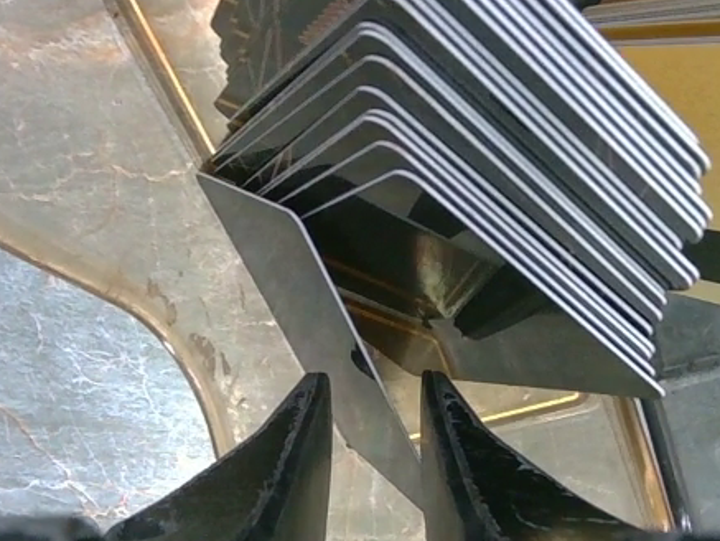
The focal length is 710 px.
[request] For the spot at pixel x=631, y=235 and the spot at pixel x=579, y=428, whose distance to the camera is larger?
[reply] the spot at pixel x=579, y=428
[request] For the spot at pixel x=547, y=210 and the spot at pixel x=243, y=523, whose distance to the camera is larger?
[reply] the spot at pixel x=547, y=210
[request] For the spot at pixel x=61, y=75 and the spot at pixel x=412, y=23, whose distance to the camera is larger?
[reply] the spot at pixel x=61, y=75
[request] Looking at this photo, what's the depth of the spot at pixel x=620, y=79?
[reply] 9.0 centimetres
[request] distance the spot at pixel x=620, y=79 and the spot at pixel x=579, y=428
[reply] 12.6 centimetres
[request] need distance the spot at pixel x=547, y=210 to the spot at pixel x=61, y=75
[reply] 11.0 centimetres
